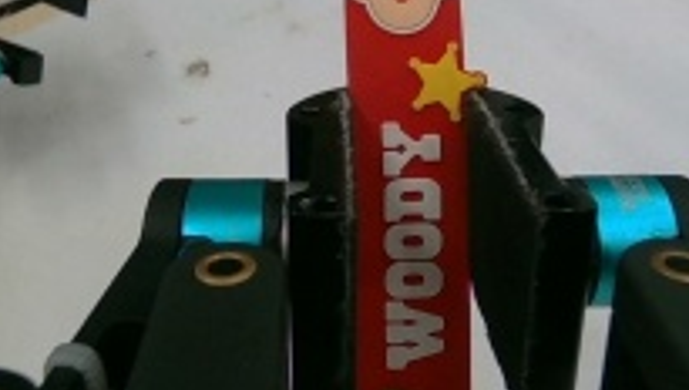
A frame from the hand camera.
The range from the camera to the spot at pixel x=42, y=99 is 20.2 inches.
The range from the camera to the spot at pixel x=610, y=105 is 15.1 inches.
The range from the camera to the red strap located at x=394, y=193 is 4.0 inches.
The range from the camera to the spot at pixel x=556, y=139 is 14.8 inches.
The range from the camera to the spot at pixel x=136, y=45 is 21.1 inches.
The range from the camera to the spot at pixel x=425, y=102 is 4.0 inches.
